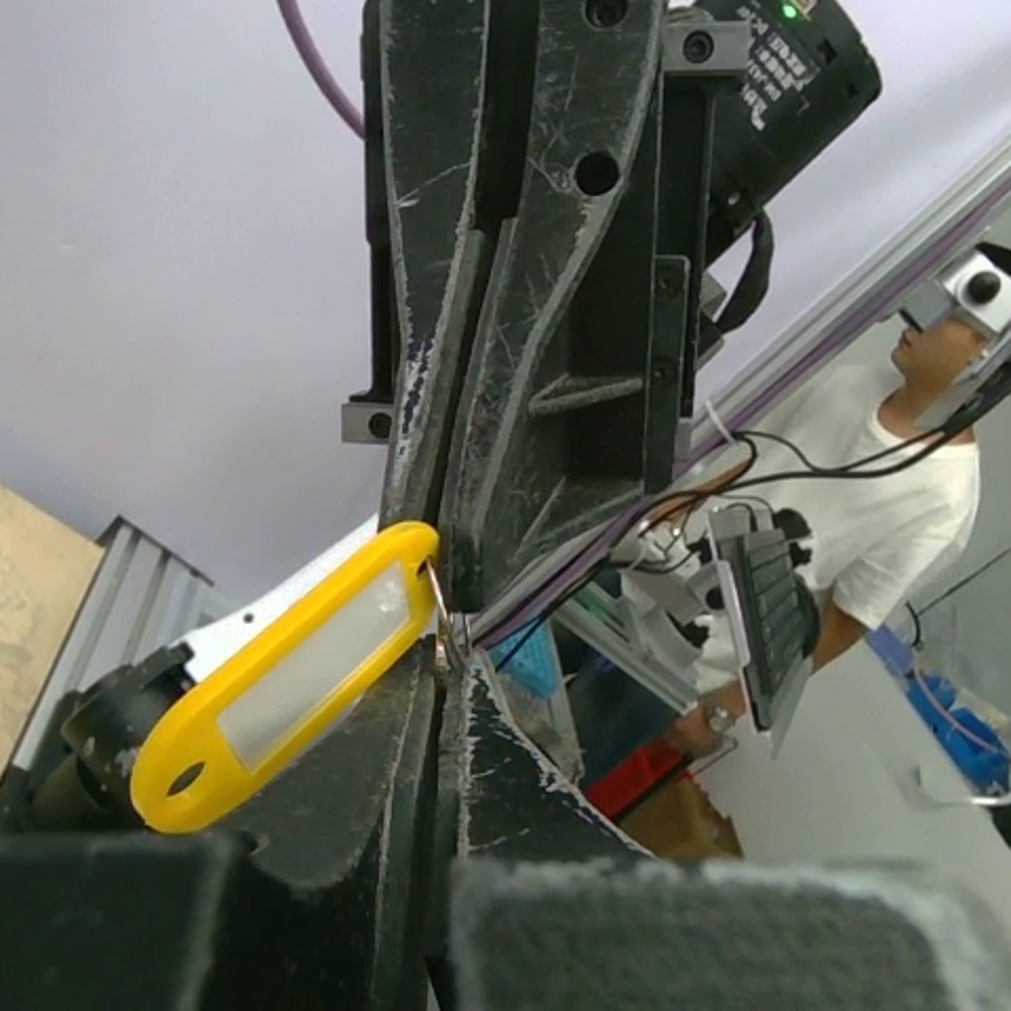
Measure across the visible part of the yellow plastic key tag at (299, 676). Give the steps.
Actual size ≈ 5.1 cm
Edge pixels: (137, 812), (431, 566)
Size in the image = sqrt((431 - 137)^2 + (812 - 566)^2) = 383 px
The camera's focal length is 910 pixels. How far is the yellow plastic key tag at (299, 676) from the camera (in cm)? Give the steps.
Distance from the camera = focal length * actual size / size in the image = 910 * 5.1 / 383 = 12.1 cm
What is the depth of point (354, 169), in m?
0.644
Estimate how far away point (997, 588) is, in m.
2.887
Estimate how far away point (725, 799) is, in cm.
285.7
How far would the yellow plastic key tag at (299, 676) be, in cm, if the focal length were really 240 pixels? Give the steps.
Distance from the camera = focal length * actual size / size in the image = 240 * 5.1 / 383 = 3.2 cm
